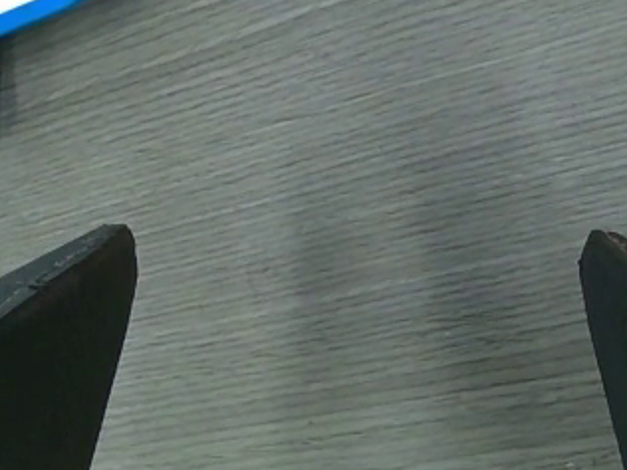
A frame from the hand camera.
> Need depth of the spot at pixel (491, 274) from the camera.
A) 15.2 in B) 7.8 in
B
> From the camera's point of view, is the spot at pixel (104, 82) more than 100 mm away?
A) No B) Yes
B
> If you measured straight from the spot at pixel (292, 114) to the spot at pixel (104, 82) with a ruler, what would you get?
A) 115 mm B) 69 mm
B
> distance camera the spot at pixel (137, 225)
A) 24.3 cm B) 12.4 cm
A
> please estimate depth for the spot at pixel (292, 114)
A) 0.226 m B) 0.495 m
A
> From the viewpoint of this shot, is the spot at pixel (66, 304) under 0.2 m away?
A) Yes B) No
A
